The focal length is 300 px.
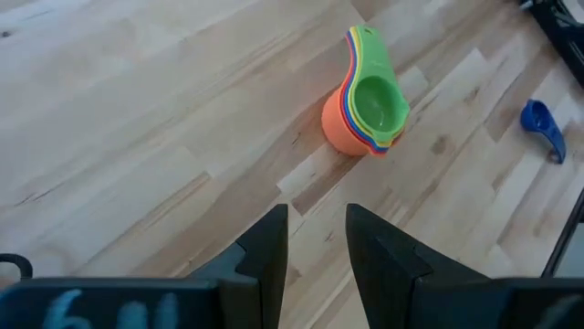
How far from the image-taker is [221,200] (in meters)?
0.288

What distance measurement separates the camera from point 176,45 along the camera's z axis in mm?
302

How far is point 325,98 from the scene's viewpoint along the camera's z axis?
35.6 centimetres

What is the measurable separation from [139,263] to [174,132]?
0.399 ft

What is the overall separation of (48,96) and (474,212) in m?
0.504

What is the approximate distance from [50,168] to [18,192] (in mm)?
27

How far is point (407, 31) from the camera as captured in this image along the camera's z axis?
1.415ft

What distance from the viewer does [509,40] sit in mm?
524

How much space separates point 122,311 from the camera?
36 mm

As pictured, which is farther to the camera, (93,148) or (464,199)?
(464,199)

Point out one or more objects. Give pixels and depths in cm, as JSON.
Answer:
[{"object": "blue-purple cup", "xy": [543, 127], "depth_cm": 47.6}]

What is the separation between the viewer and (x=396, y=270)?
0.215ft

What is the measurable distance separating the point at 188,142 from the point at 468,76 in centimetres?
43.4

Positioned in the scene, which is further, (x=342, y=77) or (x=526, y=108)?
(x=526, y=108)

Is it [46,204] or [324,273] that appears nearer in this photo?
[46,204]

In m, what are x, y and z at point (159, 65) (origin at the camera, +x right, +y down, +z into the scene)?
(-0.134, -0.101, 0.292)

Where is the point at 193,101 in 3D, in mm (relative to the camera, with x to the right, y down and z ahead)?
(-101, -66, 297)

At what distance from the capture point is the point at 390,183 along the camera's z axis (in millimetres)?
366
